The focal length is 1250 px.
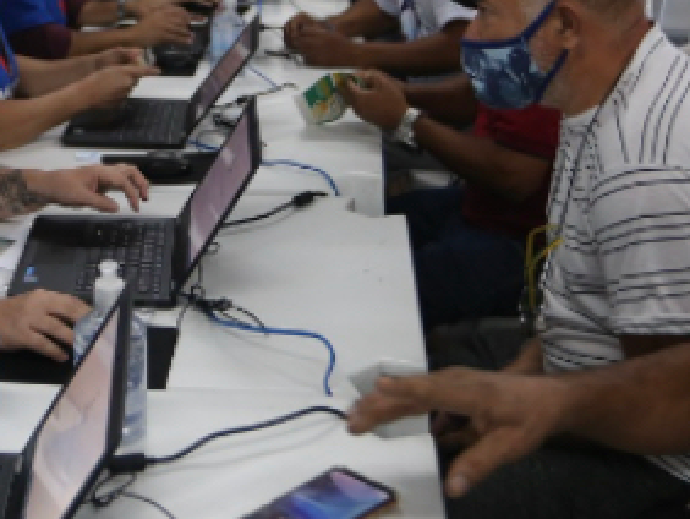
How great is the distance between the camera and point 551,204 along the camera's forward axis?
6.59ft

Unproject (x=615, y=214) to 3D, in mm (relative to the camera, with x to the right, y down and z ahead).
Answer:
(364, -62, 1703)

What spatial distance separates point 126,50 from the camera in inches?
126

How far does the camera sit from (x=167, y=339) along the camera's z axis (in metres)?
1.84

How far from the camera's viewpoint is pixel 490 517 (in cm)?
176

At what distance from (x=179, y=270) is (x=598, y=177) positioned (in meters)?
0.65

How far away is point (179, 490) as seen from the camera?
1474mm

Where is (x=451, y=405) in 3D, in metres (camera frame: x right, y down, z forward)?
(0.12, 0.17, 1.49)

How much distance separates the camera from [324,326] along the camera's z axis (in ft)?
6.22

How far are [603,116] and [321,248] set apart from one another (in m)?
0.59

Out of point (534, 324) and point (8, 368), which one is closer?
point (8, 368)

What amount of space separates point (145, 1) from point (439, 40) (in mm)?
1078

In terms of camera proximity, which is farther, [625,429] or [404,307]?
[404,307]

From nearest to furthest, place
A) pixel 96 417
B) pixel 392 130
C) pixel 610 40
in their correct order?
pixel 96 417
pixel 610 40
pixel 392 130

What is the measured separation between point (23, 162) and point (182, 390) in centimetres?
107

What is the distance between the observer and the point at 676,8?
7198 millimetres

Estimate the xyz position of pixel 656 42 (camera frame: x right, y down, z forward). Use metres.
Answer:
(0.46, -0.32, 1.85)

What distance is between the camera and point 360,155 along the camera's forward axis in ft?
8.85

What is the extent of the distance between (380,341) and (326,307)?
0.47ft

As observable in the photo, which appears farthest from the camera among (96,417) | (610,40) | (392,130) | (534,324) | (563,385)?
(392,130)

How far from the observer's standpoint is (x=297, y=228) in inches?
89.3

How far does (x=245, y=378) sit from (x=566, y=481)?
462 millimetres

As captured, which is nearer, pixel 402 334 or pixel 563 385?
pixel 563 385
